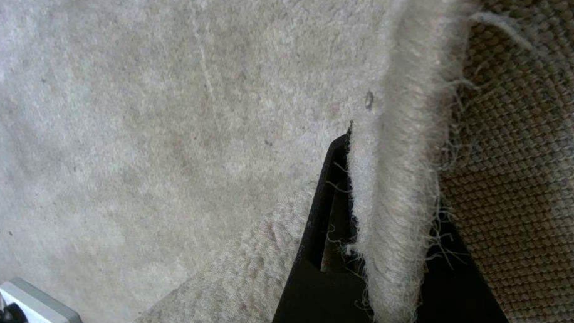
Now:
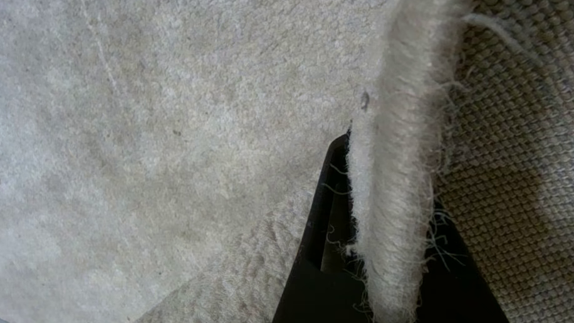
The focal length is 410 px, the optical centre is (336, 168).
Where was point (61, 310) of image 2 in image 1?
[114, 297]
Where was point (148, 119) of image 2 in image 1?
[240, 127]
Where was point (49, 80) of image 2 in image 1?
[143, 80]
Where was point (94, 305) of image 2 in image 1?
[149, 295]
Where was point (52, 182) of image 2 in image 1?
[128, 176]
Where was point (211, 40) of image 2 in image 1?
[322, 59]
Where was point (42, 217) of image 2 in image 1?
[112, 207]
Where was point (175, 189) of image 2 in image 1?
[256, 196]
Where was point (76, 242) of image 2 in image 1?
[142, 234]
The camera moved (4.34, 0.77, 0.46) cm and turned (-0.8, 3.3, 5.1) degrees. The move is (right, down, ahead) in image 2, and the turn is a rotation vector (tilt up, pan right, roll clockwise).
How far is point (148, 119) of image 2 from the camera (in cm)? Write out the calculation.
In image 1: (240, 127)
Lens distortion: small
Corrected for the turn = (240, 127) rotated by (0.8, -3.3, -5.1) degrees = (211, 130)
Disparity in x = 211 − 148 = 63 px
Pixels from centre = 211 − 336 = -125 px
Depth = (focal length × move right − pixels from centre × move ahead) ÷ disparity = (410 × 4.34 − (-125) × 0.46) ÷ 63 = (1779.4 − (-57.5)) ÷ 63 = 1836.9 ÷ 63 = 29.2 cm
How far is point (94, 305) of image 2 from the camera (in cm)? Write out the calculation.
In image 1: (149, 295)
Lens distortion: small
Corrected for the turn = (149, 295) rotated by (0.8, -3.3, -5.1) degrees = (133, 310)
Disparity in x = 133 − 94 = 39 px
Pixels from centre = 133 − 336 = -203 px
Depth = (focal length × move right − pixels from centre × move ahead) ÷ disparity = (410 × 4.34 − (-203) × 0.46) ÷ 39 = (1779.4 − (-93.38)) ÷ 39 = 1872.78 ÷ 39 = 48.0 cm
